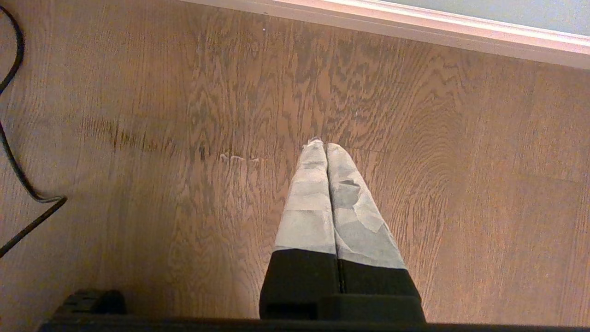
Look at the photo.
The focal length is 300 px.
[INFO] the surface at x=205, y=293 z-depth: 58.5 centimetres.
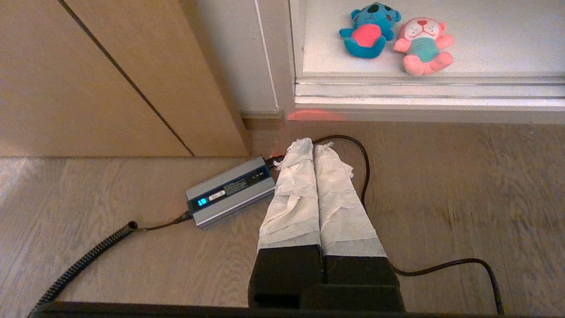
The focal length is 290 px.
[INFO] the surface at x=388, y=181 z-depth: 74.6 centimetres.
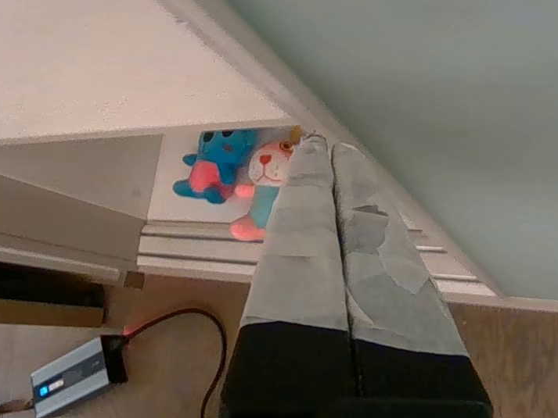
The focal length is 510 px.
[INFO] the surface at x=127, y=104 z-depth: 49.3 centimetres.
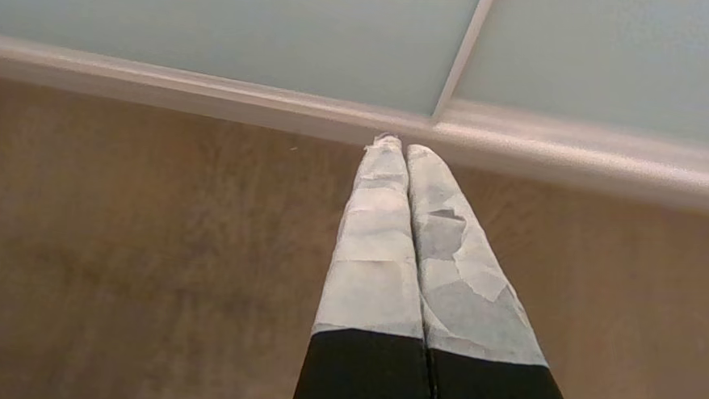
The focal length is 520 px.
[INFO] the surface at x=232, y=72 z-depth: 73.1 centimetres.
